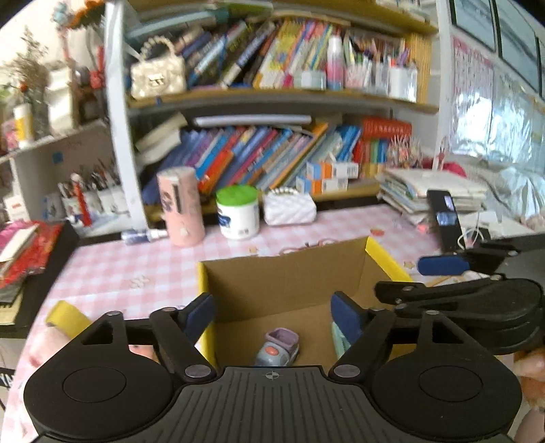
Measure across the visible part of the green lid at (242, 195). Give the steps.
True size ≈ 9.1 cm
Edge pixels: (216, 195), (257, 195)
Size in the image = 257 − 216 = 41 px
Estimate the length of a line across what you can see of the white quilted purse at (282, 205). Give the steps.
True size ≈ 12.6 cm
Edge pixels: (263, 207), (315, 204)
Size in the image = √((315 − 263)² + (207 − 204)²) = 52 px
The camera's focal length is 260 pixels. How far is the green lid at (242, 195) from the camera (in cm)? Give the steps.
Distance = focal length × true size ÷ size in the image = 260 × 9.1 ÷ 41 = 57.7 cm
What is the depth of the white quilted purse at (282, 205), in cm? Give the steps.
Distance = focal length × true size ÷ size in the image = 260 × 12.6 ÷ 52 = 63.0 cm
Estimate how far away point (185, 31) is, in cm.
43.3
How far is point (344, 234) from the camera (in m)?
0.586
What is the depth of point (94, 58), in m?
0.438
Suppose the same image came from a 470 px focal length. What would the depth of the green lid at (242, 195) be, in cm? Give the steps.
Distance = focal length × true size ÷ size in the image = 470 × 9.1 ÷ 41 = 104.3 cm
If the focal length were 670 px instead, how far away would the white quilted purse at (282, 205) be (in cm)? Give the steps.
Distance = focal length × true size ÷ size in the image = 670 × 12.6 ÷ 52 = 162.3 cm
